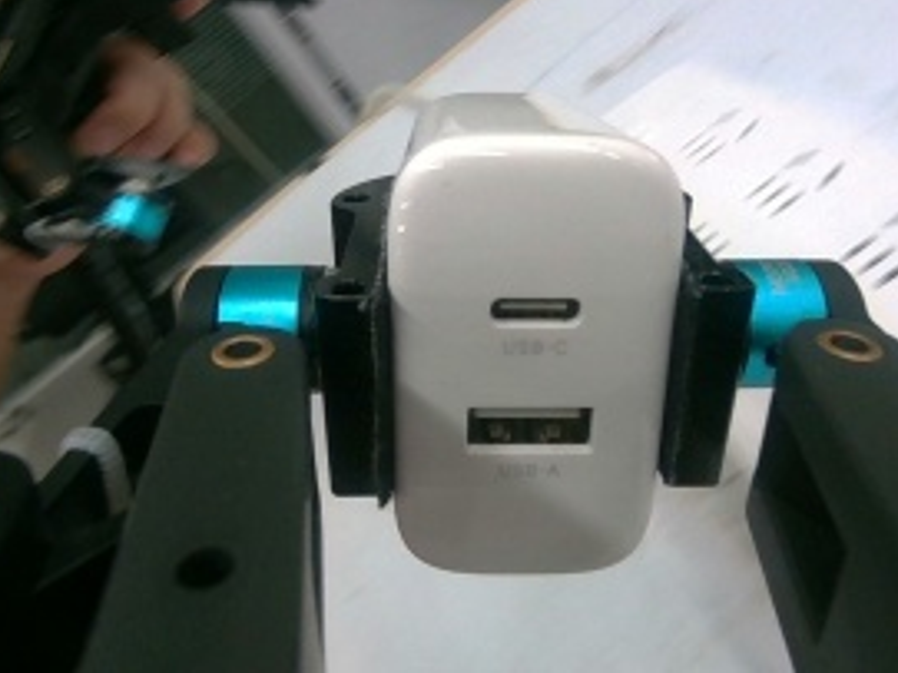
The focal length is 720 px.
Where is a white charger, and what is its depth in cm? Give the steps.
Location: (538, 203)
Edges: (395, 333), (667, 333)
Size in pixels = 667 - 395 = 272 px
True size: about 3.0 cm
Distance from the camera = focal length * true size / size in pixels = 720 * 3.0 / 272 = 7.9 cm
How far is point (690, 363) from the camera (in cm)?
8.3
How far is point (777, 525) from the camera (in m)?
0.07
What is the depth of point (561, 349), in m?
0.08
